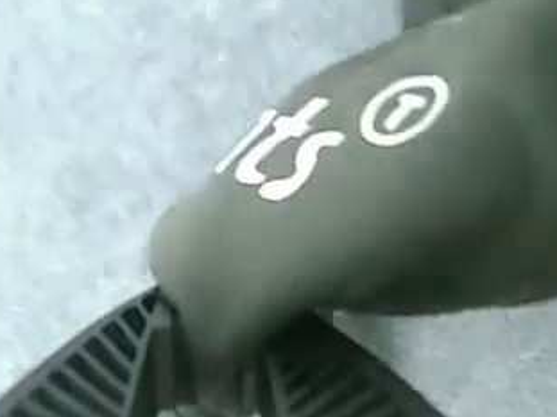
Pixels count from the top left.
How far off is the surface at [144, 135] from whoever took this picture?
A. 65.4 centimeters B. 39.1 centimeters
B.
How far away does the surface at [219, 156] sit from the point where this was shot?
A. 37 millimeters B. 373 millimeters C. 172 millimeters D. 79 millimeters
B.
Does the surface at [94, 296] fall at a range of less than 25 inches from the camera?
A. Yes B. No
A.
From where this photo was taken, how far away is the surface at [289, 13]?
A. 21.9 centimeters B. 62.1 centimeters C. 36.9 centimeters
C.
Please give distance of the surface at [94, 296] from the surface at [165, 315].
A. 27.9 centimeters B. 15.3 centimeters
A.
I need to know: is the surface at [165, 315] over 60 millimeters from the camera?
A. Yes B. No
A.
